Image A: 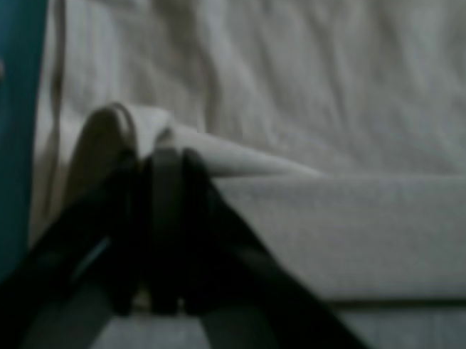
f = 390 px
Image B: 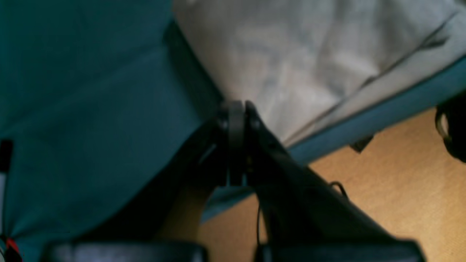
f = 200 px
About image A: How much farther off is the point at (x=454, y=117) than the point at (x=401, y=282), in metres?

0.035 metres.

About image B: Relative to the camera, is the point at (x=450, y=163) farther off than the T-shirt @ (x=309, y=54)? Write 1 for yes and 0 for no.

1

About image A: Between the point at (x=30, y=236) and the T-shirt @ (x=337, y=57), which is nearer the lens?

The point at (x=30, y=236).

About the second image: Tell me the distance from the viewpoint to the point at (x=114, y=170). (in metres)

0.204 metres.

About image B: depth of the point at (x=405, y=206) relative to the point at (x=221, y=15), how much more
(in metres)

0.725 metres.

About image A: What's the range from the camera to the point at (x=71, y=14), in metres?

0.162 metres.

